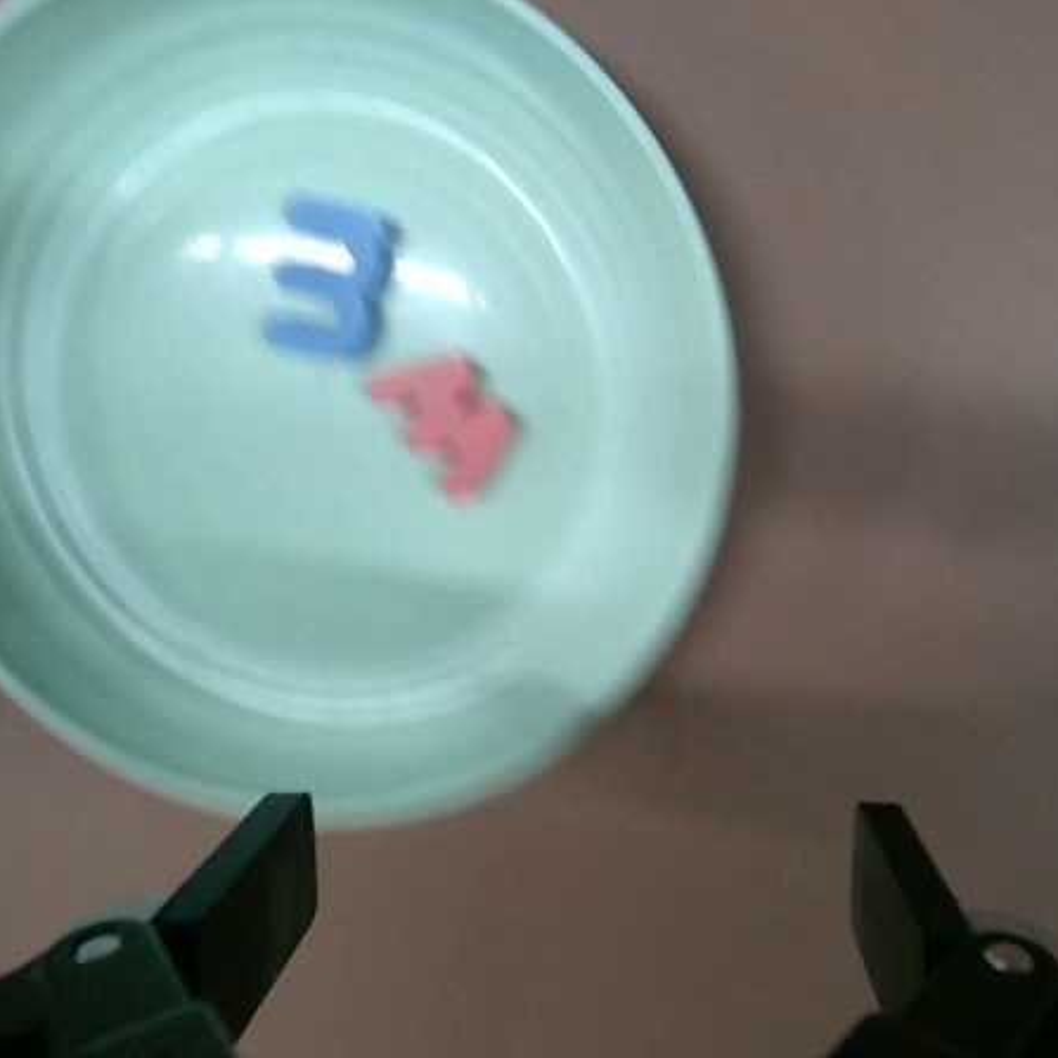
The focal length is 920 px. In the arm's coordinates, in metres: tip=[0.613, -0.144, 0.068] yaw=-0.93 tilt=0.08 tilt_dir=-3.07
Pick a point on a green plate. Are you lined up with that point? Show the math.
Green plate: at (166, 514)
Going straight down, the gripper lands at: (616, 694)
Offset right in the image ≈ -0.113 m
Offset up in the image ≈ 0.049 m
Image right, in the arm's axes = (cos(yaw), sin(yaw)) = (cos(-0.93), sin(-0.93)) = (0.598, -0.802)
Image up, in the arm's axes = (-sin(yaw), cos(yaw)) = (0.802, 0.598)
Move = offset right · image right + offset up · image up = -0.113 · (0.598, -0.802) + 0.049 · (0.802, 0.598) = (-0.028, 0.120) m
Goal = tip + move = (0.613, -0.144) + (-0.028, 0.120) = (0.585, -0.024) m
Length of the move = √((-0.028)² + 0.120²) = 0.123 m
Lined up (within 0.02 m)? 0.123 ≥ 0.02, so no
